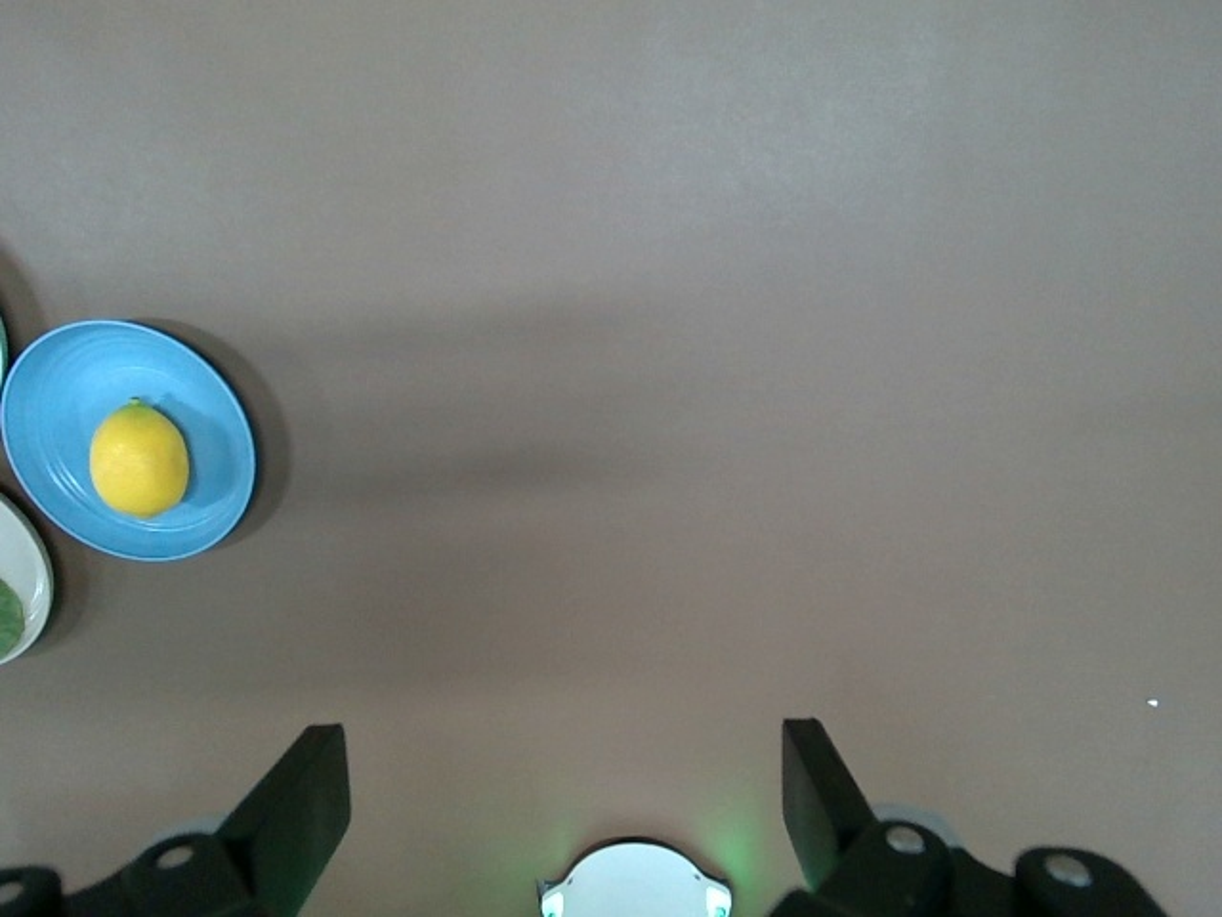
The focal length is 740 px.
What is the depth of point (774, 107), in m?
0.513
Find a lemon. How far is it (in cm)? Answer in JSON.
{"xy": [140, 461], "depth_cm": 54.3}
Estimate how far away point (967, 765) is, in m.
0.679
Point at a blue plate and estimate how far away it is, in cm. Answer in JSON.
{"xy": [52, 413], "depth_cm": 58.1}
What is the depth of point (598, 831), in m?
0.713
